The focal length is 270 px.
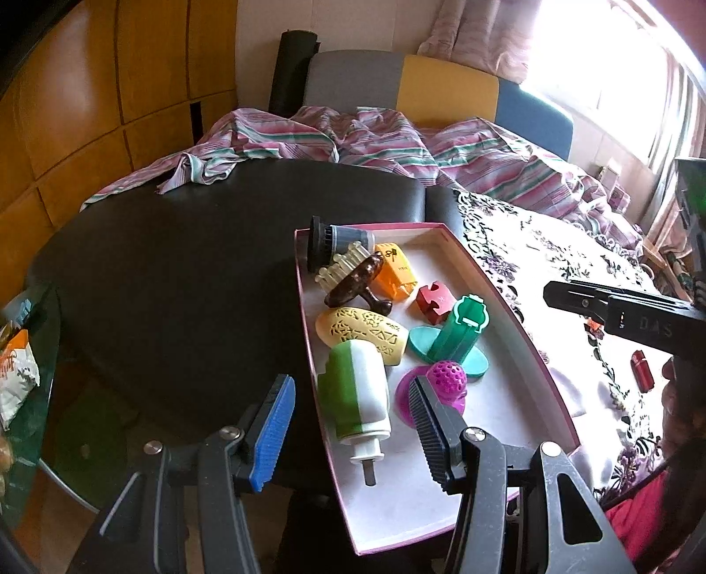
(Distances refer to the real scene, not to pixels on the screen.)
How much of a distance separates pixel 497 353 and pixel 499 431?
8.0 centimetres

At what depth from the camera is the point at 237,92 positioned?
103.9cm

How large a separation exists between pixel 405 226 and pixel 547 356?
0.227m

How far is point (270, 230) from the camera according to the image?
35.2 cm

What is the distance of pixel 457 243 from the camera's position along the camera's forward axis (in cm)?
30.2

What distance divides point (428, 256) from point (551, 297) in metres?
0.186

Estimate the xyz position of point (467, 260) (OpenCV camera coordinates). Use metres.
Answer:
(0.134, -0.056, 0.288)

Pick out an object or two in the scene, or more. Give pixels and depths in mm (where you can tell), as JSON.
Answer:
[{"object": "teal holder", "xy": [459, 336], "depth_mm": 187}, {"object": "snack packet", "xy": [18, 375]}, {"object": "green-and-white bottle", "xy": [358, 389], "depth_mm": 150}, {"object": "brown brush", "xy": [353, 283], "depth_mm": 213}, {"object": "pink-rimmed box", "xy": [499, 398], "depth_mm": 202}]

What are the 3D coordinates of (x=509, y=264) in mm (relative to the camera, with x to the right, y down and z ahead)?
(229, -64, 339)

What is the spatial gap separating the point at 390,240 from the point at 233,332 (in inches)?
8.20

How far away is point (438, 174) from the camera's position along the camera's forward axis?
25.26 inches

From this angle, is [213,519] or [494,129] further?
[494,129]

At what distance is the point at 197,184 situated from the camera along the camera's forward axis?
1.511 ft

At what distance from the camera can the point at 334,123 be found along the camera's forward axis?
0.765m

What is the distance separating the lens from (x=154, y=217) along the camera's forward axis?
14.83 inches

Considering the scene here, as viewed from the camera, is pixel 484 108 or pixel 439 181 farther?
pixel 484 108

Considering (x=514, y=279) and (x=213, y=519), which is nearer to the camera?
(x=213, y=519)

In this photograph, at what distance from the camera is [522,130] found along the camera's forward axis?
0.725m
